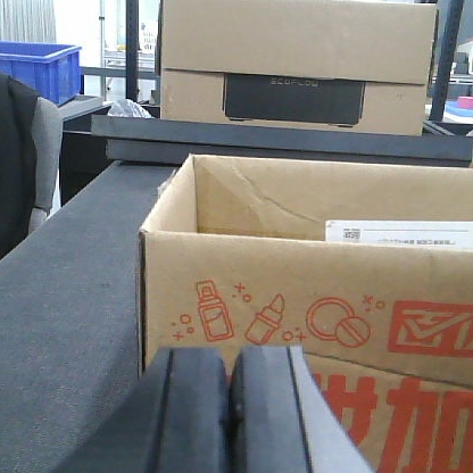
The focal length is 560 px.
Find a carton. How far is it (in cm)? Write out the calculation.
Position in the image: (314, 64)
Edge pixels: (157, 55), (430, 70)
Size in the image = √((430 − 157)² + (70 − 55)²) = 273 px
Real size ≈ 48.7 cm
Distance from the camera = focal length × real size ÷ size in the image = 560 × 48.7 ÷ 273 = 99.9 cm
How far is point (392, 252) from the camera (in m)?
0.22
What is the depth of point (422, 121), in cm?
102.5
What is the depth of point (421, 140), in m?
0.97
